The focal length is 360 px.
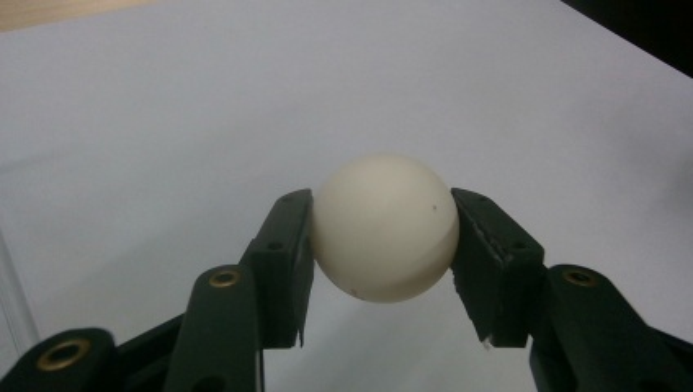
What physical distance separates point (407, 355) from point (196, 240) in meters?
0.128

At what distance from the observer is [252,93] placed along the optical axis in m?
0.260

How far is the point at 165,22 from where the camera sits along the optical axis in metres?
0.285

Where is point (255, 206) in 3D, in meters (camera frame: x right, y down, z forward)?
(-0.054, 0.006, 0.211)

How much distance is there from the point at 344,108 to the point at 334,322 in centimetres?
15.7

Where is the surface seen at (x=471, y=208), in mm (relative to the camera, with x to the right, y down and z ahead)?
(30, 3, 86)

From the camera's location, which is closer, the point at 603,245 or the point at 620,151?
the point at 603,245

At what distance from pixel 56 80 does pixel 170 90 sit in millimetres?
71

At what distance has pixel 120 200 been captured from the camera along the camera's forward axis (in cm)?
19.9

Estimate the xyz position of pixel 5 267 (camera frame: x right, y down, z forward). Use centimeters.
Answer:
(-16.4, 3.4, 17.0)

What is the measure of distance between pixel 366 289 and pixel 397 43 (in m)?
0.299

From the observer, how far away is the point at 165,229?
19.4cm

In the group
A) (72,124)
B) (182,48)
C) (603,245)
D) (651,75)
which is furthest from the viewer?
(651,75)

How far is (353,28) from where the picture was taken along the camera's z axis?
0.328 meters

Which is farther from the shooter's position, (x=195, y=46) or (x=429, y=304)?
(x=195, y=46)

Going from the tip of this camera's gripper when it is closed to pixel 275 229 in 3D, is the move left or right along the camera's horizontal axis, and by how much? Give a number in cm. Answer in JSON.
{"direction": "left", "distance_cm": 2.6}

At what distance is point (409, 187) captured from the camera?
6.9 centimetres

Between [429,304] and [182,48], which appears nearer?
[429,304]

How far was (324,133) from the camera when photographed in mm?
252

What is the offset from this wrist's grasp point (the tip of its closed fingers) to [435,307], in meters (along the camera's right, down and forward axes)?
(0.040, 0.055, 0.084)

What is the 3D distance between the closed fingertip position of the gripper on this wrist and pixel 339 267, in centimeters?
3.4

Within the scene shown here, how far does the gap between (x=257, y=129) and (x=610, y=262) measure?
0.254 metres

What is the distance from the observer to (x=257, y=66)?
10.93 inches

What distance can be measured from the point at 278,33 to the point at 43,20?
176 millimetres

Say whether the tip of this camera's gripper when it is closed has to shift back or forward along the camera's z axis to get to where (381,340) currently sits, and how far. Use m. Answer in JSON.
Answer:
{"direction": "forward", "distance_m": 0.069}

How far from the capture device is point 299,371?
16.9 centimetres

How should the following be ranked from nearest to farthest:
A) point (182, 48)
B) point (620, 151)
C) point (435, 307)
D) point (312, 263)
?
point (312, 263), point (435, 307), point (182, 48), point (620, 151)
